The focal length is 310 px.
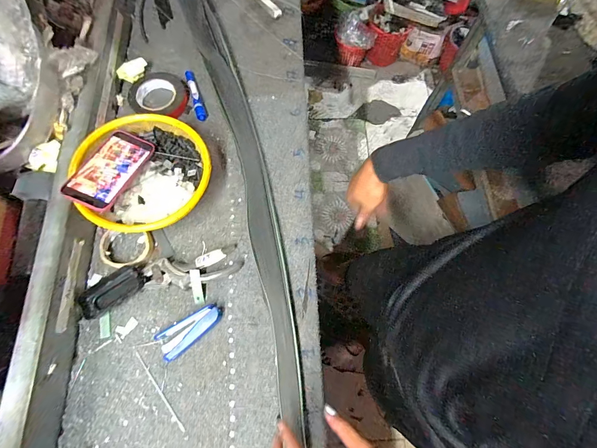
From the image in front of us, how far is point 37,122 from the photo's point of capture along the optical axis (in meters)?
0.52

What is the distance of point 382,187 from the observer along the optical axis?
0.50 m

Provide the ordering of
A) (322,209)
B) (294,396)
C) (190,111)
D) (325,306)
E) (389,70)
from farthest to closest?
1. (389,70)
2. (322,209)
3. (325,306)
4. (190,111)
5. (294,396)

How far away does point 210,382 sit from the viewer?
1.689 ft

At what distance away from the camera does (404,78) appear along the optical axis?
75.42 inches

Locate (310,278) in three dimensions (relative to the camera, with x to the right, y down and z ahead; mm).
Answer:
(22, 103, 575)

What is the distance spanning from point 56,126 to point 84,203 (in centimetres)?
16.8

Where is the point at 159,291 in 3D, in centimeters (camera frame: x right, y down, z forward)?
(-25.3, 12.3, 55.6)

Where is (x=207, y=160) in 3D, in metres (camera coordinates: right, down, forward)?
(-0.173, -0.121, 0.578)

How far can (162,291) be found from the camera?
55.7cm

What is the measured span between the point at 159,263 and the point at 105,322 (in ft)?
0.44

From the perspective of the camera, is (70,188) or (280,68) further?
(280,68)

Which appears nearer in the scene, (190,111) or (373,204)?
(373,204)

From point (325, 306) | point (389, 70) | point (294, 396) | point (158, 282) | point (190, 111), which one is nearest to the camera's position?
point (294, 396)

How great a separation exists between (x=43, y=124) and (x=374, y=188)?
0.58m

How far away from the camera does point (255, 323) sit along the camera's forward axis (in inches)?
21.48

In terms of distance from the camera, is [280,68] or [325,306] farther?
[325,306]

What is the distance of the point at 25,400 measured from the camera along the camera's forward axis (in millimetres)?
432

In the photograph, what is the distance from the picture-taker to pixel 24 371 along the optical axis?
43.9cm

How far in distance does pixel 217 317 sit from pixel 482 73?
93.6 centimetres

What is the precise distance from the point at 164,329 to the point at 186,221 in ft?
0.66

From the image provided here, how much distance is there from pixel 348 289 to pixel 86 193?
46.33 inches

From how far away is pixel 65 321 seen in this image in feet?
1.61
